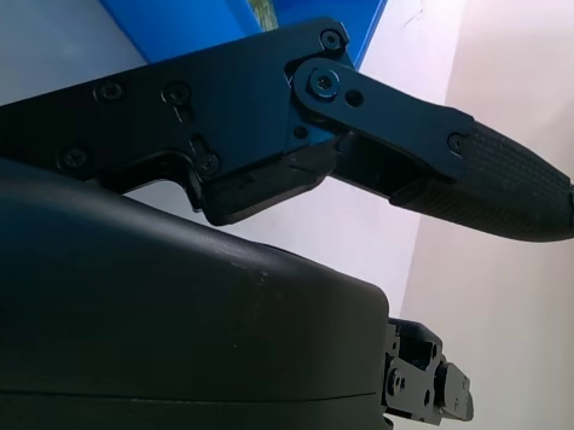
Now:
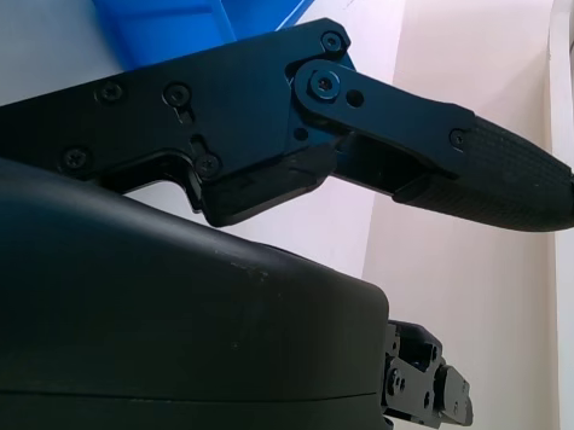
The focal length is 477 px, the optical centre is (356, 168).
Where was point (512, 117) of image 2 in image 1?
[567, 147]
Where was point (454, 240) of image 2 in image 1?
[497, 273]
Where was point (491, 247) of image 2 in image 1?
[536, 283]
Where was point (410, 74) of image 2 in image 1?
[459, 96]
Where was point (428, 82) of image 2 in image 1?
[478, 105]
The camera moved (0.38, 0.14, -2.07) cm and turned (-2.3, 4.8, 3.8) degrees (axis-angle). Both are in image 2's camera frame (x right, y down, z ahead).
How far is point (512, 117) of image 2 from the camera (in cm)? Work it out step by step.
In image 1: (567, 147)
Lens distortion: small
Without the rotation = (567, 147) rotated by (2.3, -4.8, -3.8) degrees = (519, 117)
Parallax in x = 519 - 512 = 7 px, too small to triangulate
Depth by eye: about 73.2 cm
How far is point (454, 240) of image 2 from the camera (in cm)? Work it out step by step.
In image 1: (497, 273)
Lens distortion: small
Without the rotation = (497, 273) rotated by (2.3, -4.8, -3.8) degrees = (459, 243)
Parallax in x = 459 - 454 = 5 px, too small to triangulate
Depth by eye: about 69.0 cm
